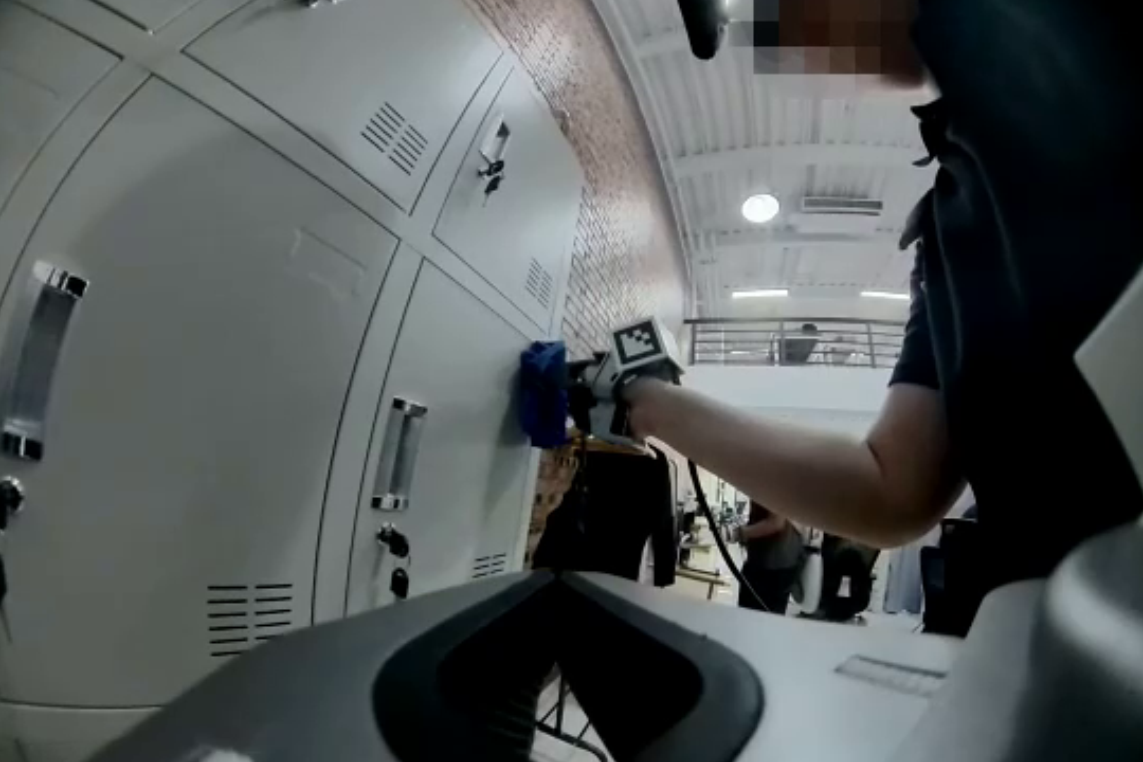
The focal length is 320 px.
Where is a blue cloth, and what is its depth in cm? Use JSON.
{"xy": [542, 409], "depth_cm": 46.9}
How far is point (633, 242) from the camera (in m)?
2.498
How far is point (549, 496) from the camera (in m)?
1.454
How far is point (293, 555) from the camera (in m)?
0.196
